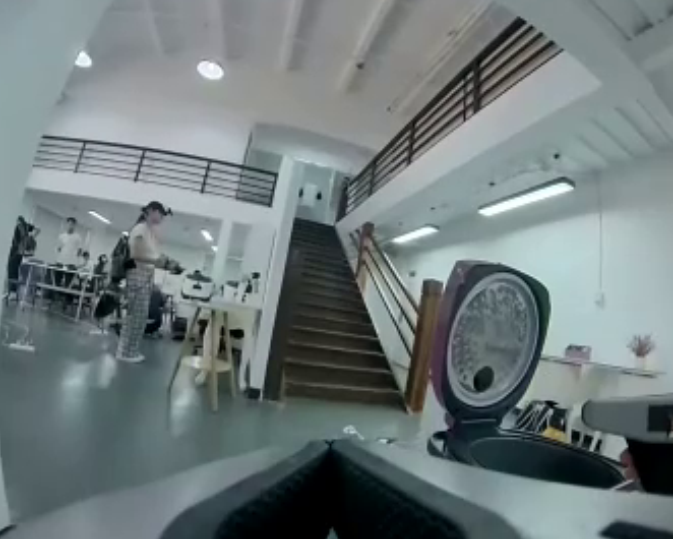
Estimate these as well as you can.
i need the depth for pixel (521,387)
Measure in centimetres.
approx. 50.8cm
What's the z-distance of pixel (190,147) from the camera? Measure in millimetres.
approx. 5620mm
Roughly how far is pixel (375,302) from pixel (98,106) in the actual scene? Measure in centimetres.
approx. 653.0cm
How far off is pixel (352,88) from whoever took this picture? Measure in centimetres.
approx. 645.2cm
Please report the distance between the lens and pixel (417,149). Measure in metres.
approx. 3.884m
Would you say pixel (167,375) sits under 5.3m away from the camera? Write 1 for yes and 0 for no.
1
